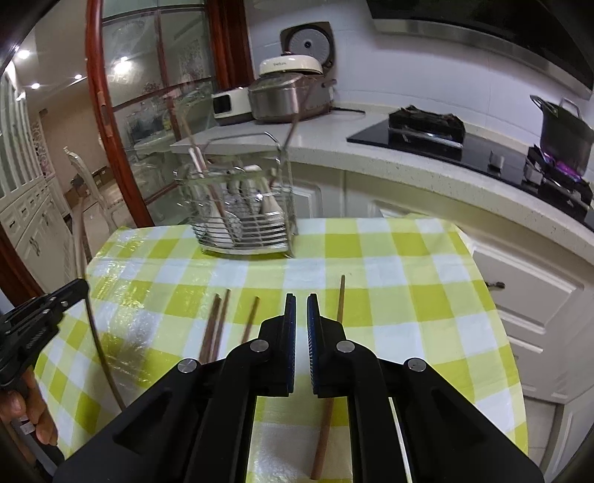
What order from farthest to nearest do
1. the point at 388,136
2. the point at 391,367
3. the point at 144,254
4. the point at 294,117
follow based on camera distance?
the point at 294,117 → the point at 388,136 → the point at 144,254 → the point at 391,367

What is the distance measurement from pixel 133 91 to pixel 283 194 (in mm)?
1019

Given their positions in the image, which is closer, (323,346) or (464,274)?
(323,346)

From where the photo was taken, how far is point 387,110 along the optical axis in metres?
0.770

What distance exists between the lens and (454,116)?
491mm

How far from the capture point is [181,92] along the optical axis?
848 millimetres

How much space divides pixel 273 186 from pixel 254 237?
84 millimetres

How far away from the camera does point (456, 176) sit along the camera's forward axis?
1.027 ft

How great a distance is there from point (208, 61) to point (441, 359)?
1.479 meters

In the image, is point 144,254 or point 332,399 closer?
point 332,399

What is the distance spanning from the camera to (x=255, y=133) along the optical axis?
2.134 ft

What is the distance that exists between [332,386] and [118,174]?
1.105 meters

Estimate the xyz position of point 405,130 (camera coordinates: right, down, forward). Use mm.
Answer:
(277, -298, 497)

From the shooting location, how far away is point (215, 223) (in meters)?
0.319

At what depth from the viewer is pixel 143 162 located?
843mm

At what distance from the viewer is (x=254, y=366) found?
0.071 m

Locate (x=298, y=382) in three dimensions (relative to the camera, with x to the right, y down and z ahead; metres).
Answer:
(0.000, 0.139, 0.203)

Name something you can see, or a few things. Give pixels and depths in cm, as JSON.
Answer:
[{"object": "checked cloth", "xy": [427, 278], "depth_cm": 28.3}]
